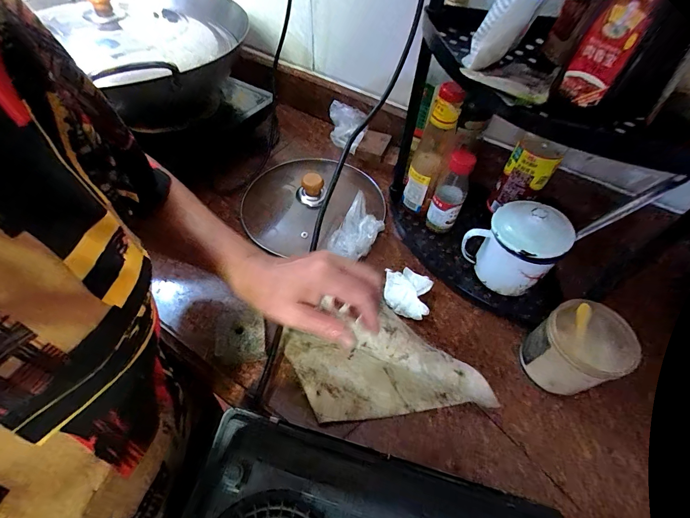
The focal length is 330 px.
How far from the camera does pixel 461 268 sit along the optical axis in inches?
20.34

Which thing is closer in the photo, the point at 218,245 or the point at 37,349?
the point at 37,349

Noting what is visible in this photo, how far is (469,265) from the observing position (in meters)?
0.51

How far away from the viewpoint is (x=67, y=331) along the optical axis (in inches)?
6.67

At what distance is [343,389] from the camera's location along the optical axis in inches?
15.35

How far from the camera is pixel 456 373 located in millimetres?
367

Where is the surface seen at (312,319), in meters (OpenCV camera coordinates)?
(-0.027, 0.050, 0.276)

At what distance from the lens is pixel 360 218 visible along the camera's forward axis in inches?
20.67

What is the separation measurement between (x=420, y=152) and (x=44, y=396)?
0.54 m

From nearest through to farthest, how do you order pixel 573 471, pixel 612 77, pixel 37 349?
pixel 37 349
pixel 612 77
pixel 573 471

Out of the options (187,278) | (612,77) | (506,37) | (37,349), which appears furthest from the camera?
(187,278)

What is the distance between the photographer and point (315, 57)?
65.1cm

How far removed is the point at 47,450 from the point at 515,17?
0.45m

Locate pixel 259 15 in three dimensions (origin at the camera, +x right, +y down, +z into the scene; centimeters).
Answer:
(-16.5, -47.0, 64.2)

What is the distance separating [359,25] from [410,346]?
1.808ft

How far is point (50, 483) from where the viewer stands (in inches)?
6.76

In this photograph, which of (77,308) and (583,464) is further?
(583,464)

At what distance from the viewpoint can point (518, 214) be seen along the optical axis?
43.2 cm

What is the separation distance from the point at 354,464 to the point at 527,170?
17.39 inches

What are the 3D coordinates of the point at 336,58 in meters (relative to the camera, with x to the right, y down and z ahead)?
(-0.017, -0.381, 0.631)

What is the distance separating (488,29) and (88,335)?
38.5 cm

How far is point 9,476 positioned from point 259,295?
0.555 ft

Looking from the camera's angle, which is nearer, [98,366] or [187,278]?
[98,366]
